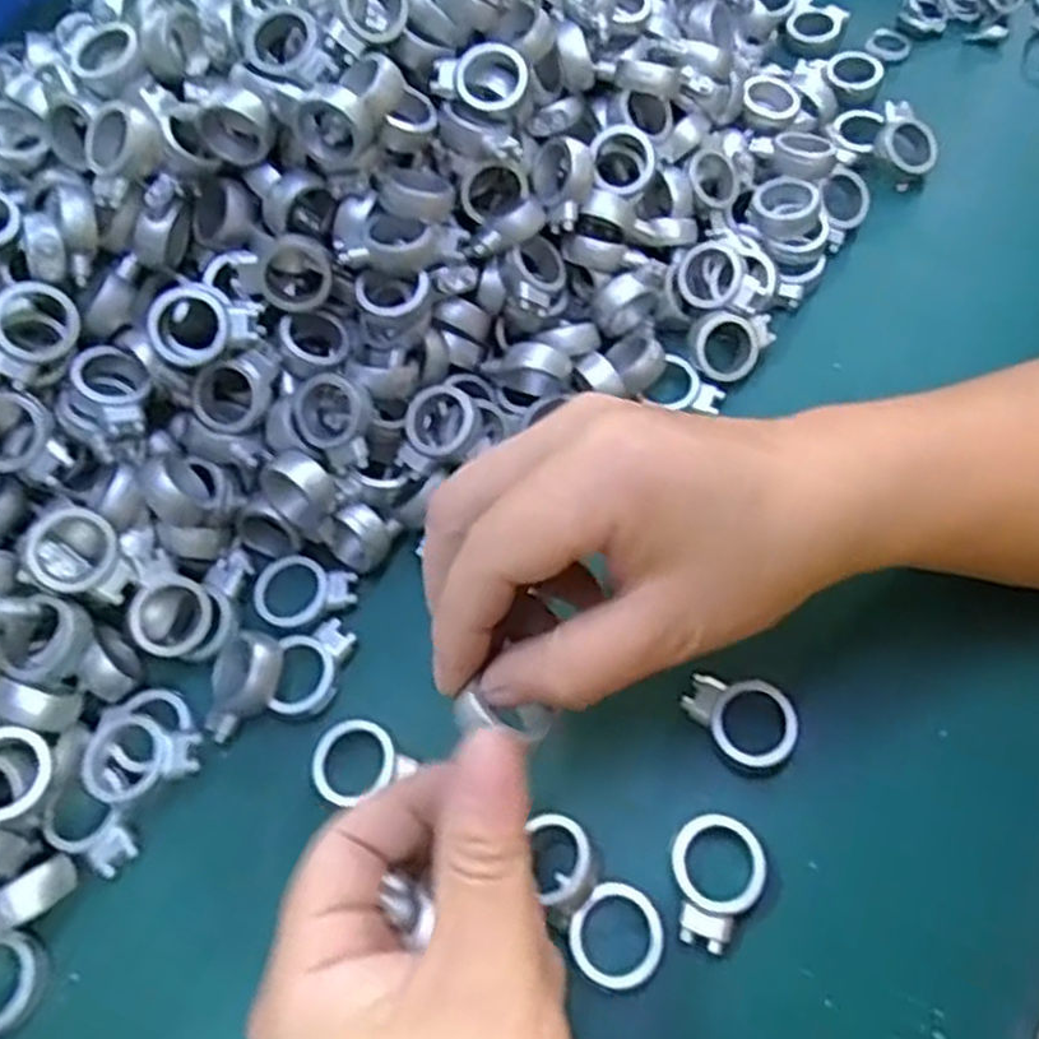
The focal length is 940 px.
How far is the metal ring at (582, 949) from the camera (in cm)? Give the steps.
Edge pixels: (618, 881), (618, 993)
Physical span ~ 3.1 cm
Span in pixels = 993 - 881 = 112 px
Depth = focal length * physical span / span in pixels = 940 * 3.1 / 112 = 26.0 cm
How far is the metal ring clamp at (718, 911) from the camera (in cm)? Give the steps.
Edge pixels: (718, 813), (718, 956)
Physical span ~ 4.1 cm
Span in pixels = 956 - 813 = 143 px
Depth = focal length * physical span / span in pixels = 940 * 4.1 / 143 = 27.0 cm
